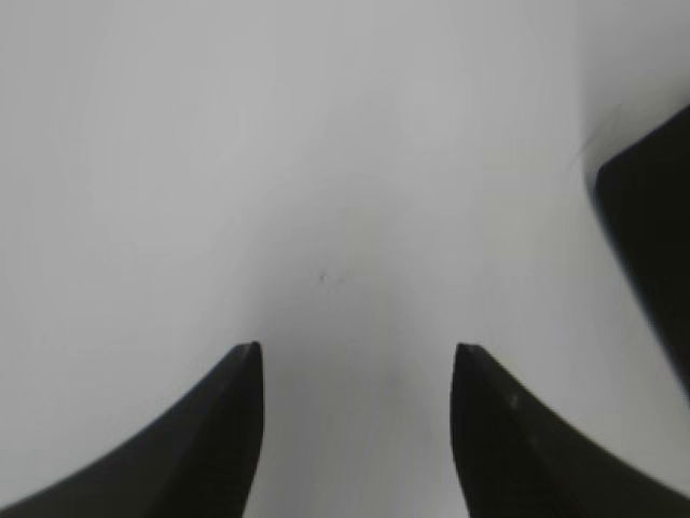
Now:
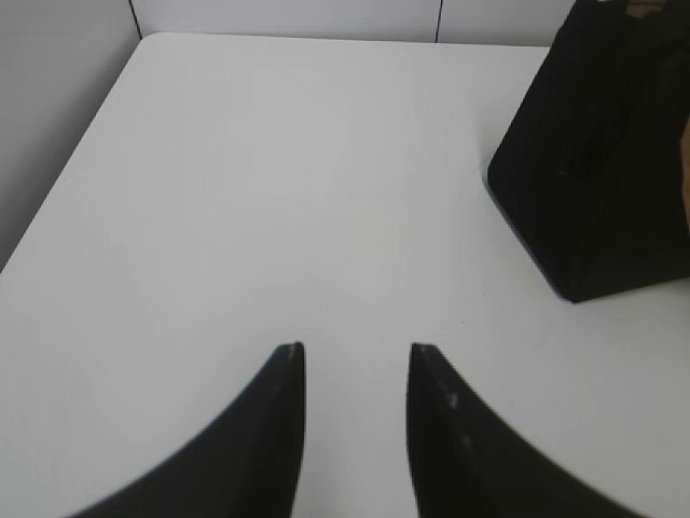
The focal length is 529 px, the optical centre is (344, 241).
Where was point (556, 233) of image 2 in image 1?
out of view
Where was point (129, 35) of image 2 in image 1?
out of view
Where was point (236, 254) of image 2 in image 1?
[136, 348]
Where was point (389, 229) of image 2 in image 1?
[407, 295]
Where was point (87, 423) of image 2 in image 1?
out of view
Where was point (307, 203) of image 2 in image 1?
[266, 234]
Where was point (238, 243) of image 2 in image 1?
[141, 324]
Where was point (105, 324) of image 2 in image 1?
out of view
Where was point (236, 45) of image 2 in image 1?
out of view
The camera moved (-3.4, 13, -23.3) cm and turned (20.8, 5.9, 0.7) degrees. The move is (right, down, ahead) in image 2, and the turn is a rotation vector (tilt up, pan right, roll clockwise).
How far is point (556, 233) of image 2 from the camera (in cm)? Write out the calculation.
In image 1: out of view, so can't triangulate
Depth: about 41.6 cm
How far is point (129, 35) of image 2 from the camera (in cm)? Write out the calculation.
In image 1: out of view, so can't triangulate
Depth: about 62.4 cm
